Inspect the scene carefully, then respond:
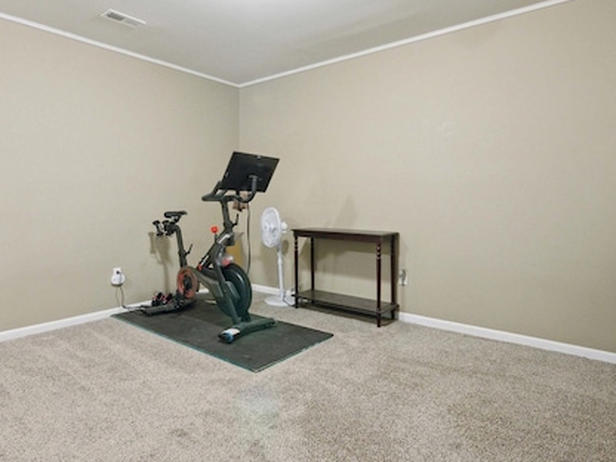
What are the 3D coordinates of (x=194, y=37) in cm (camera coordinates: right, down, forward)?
(-108, -182, 352)

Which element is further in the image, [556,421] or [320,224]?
[320,224]

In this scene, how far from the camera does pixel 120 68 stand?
3747 millimetres

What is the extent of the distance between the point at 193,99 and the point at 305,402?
11.8 ft

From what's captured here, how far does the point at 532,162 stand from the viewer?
329 centimetres

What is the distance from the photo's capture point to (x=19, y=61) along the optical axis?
3.00 meters

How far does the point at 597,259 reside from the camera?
312 centimetres

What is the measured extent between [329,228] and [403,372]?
183cm

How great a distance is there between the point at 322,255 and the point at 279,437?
264cm

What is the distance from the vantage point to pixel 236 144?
5100 mm

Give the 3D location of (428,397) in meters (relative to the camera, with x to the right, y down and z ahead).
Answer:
(0.67, 0.95, 2.45)

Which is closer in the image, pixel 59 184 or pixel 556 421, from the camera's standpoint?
pixel 556 421

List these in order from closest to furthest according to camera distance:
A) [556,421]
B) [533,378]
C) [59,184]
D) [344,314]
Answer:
[556,421] < [533,378] < [59,184] < [344,314]

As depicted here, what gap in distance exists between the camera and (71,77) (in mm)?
3353

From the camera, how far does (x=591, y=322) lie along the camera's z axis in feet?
10.4

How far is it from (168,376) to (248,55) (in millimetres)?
3179

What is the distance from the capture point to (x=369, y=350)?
3.16m

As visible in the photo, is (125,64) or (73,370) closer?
(73,370)

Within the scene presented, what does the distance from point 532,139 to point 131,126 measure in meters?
3.63

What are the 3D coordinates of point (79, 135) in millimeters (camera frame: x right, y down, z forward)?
(-2162, -901, 3448)

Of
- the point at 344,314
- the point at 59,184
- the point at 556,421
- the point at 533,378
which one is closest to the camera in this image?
the point at 556,421

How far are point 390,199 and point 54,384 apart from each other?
3.15 m

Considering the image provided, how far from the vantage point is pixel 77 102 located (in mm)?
3415
